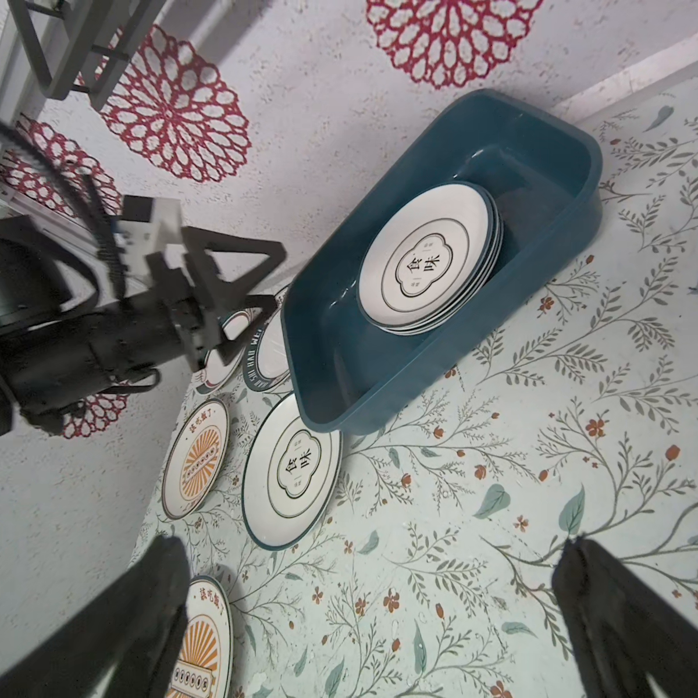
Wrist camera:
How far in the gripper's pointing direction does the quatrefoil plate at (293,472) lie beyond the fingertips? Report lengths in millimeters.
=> 299 millimeters
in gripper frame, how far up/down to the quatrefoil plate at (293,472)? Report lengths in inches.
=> 10.4 inches down
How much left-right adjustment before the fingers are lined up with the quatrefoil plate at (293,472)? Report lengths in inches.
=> 4.1 inches left
